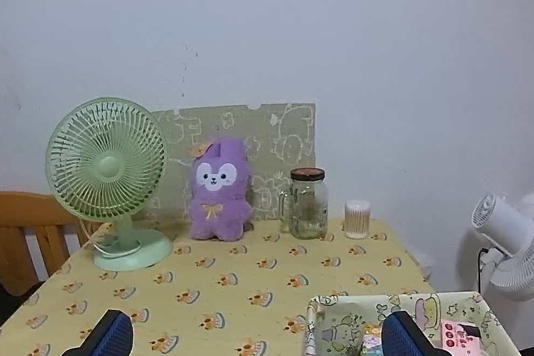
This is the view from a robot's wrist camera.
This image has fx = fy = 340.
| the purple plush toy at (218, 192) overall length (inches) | 8.8 |
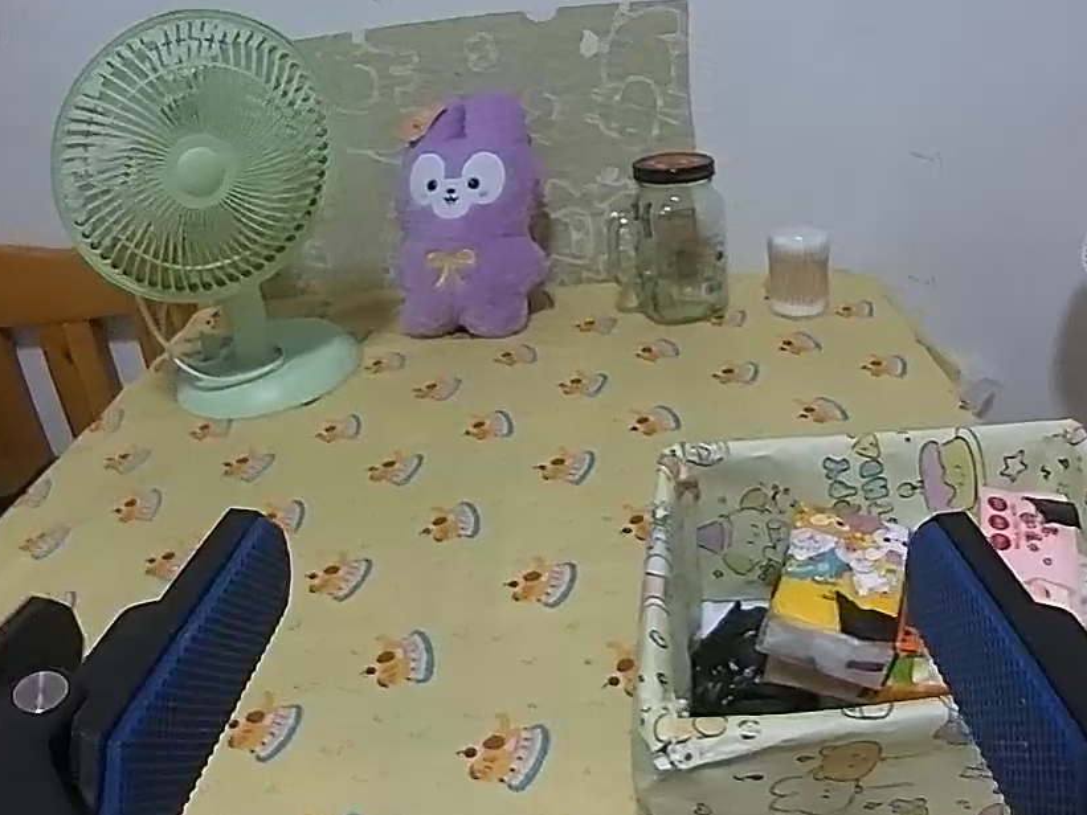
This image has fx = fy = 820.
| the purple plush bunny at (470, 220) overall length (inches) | 8.8 |
